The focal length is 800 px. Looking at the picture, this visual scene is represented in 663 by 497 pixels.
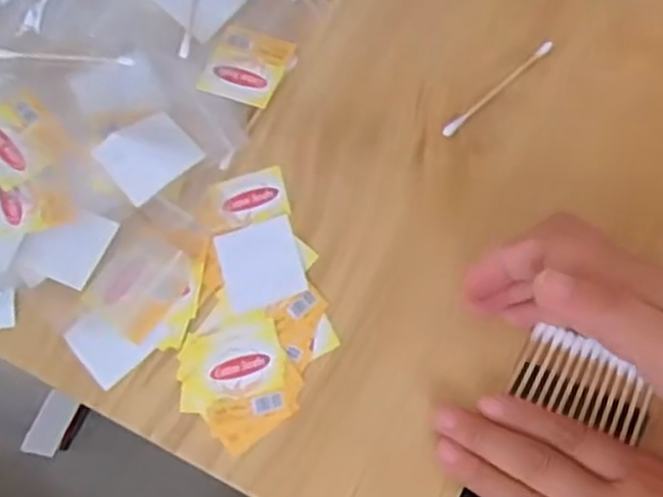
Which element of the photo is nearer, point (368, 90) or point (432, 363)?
point (432, 363)

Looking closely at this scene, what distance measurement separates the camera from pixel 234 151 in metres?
0.411

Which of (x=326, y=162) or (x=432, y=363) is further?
(x=326, y=162)

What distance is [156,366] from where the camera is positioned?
395 millimetres

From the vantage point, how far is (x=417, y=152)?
0.405 metres

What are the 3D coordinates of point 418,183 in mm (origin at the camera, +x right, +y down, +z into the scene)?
(44, -32, 398)

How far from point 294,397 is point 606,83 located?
0.220 metres

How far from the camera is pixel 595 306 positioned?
0.932 feet

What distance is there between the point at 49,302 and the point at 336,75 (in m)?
0.186

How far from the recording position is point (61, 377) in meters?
0.405

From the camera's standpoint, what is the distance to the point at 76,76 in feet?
1.429

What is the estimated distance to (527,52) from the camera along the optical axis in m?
0.406

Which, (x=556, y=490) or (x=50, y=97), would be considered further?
(x=50, y=97)

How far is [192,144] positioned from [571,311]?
220mm

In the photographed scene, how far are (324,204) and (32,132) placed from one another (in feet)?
0.513

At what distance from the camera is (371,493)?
35.2 cm

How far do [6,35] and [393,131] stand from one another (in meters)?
0.208

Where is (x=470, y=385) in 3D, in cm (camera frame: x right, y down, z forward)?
(6.4, 6.3, 36.0)

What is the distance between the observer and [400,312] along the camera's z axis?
1.244 feet

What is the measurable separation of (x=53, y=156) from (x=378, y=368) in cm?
20.2

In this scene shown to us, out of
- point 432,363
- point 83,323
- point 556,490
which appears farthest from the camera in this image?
point 83,323

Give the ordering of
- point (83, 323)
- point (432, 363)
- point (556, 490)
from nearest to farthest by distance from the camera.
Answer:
point (556, 490), point (432, 363), point (83, 323)

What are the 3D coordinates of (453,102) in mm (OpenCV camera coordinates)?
(63, -75, 411)
